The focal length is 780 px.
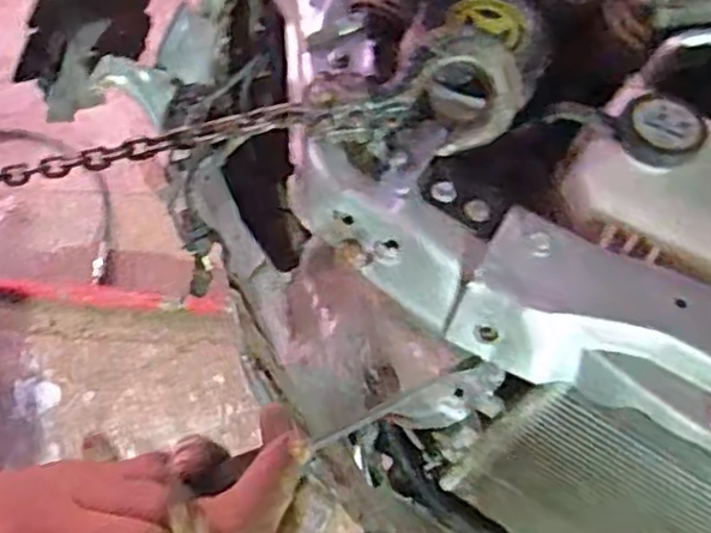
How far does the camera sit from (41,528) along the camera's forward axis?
0.28 meters

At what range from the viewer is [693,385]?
0.48m

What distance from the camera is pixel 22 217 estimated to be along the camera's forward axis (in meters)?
1.53

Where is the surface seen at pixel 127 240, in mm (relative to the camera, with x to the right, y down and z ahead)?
(-468, -54, 1541)

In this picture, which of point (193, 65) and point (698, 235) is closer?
point (698, 235)

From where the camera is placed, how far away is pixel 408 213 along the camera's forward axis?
493mm

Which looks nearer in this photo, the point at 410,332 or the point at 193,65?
the point at 410,332

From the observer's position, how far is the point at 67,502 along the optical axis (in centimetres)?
29.2

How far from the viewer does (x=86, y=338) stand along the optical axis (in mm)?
1441

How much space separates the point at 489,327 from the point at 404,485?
37.7cm

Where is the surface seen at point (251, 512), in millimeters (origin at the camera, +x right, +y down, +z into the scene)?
(-50, 112, 364)

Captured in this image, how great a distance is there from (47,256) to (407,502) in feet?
3.30

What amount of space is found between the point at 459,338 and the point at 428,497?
0.36 metres

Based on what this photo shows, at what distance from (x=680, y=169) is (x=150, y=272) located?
1163 mm

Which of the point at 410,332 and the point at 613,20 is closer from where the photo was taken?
the point at 410,332

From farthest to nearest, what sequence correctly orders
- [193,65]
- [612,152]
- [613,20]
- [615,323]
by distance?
[193,65]
[613,20]
[612,152]
[615,323]

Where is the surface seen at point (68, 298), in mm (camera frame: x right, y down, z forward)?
(-554, 63, 1438)

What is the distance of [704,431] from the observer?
0.48 m

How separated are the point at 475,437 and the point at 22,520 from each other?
453mm

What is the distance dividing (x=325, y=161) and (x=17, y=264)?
1.22m

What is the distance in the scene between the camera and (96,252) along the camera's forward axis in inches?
60.46

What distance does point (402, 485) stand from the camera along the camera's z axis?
0.82 meters

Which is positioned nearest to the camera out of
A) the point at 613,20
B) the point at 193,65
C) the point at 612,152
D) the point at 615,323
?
the point at 615,323
